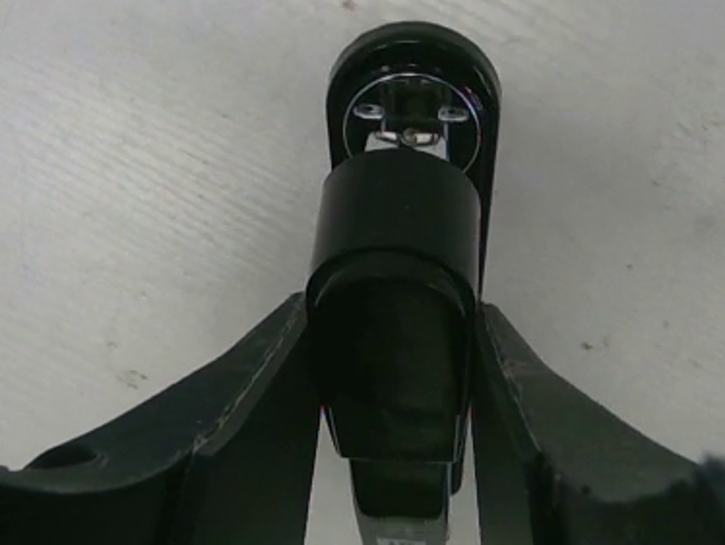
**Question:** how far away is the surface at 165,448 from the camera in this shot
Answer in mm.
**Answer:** 79 millimetres

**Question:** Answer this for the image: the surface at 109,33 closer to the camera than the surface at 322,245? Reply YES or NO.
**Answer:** NO

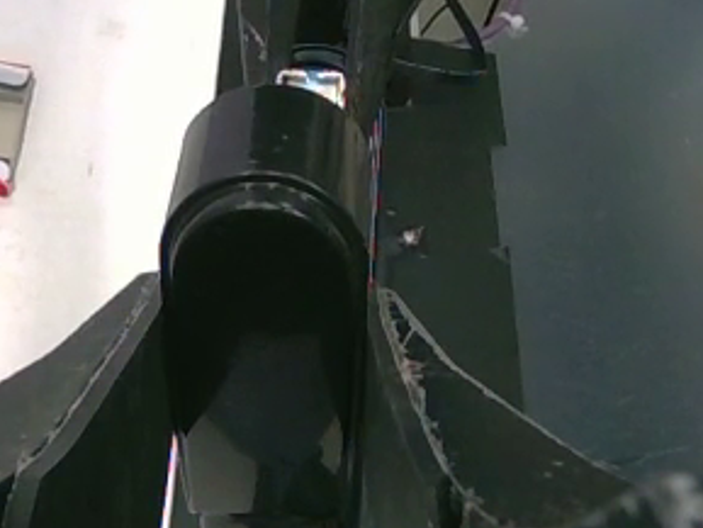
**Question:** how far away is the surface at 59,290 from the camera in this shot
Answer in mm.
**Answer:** 424 millimetres

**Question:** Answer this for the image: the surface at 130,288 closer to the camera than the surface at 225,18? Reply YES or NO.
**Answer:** YES

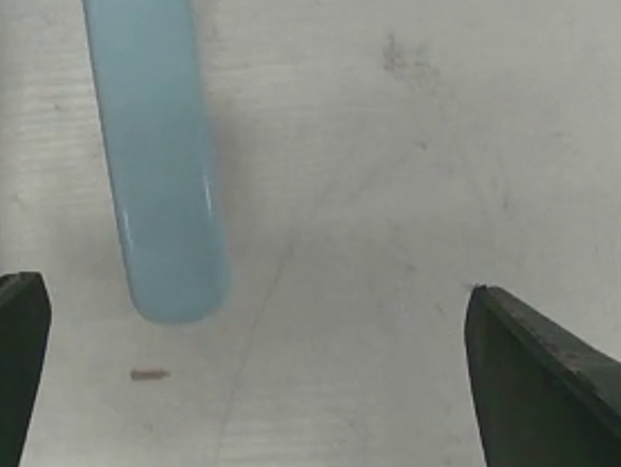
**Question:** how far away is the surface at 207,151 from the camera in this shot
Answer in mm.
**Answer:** 236 millimetres

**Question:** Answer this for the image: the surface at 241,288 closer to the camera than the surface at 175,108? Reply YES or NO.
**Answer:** NO

